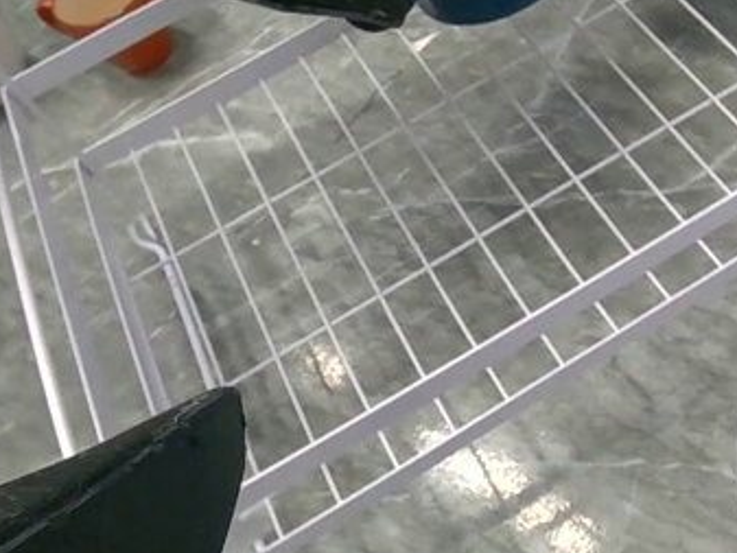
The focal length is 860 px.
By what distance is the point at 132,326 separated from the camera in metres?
0.465

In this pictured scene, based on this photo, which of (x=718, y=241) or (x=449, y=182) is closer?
(x=718, y=241)

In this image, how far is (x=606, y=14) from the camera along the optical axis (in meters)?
0.500

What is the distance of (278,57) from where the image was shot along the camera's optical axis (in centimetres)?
49.2

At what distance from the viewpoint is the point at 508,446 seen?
1.253 feet

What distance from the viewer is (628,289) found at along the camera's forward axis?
0.402 metres

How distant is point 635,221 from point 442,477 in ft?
0.522

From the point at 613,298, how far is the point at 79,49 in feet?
0.944

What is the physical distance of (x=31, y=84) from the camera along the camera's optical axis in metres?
0.455

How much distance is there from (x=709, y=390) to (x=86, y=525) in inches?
12.56

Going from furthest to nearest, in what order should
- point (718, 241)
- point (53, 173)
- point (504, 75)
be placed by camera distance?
point (53, 173), point (504, 75), point (718, 241)

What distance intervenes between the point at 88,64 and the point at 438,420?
249 millimetres

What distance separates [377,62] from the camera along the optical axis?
0.540m

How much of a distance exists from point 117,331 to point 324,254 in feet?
0.397

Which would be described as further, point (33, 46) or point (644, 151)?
point (33, 46)

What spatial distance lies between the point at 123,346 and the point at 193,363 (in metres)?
0.047

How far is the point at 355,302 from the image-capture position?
0.452 m

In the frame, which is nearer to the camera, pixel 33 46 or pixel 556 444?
pixel 556 444

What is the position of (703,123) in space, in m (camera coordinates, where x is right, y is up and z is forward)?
(0.177, 0.082, 0.437)

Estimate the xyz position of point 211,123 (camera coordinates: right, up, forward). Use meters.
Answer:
(-0.095, 0.094, 0.558)

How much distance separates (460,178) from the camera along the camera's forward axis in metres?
0.472

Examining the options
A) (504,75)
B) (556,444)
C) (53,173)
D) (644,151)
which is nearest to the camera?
(556,444)

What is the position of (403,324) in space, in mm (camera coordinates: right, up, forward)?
(18, -24, 435)
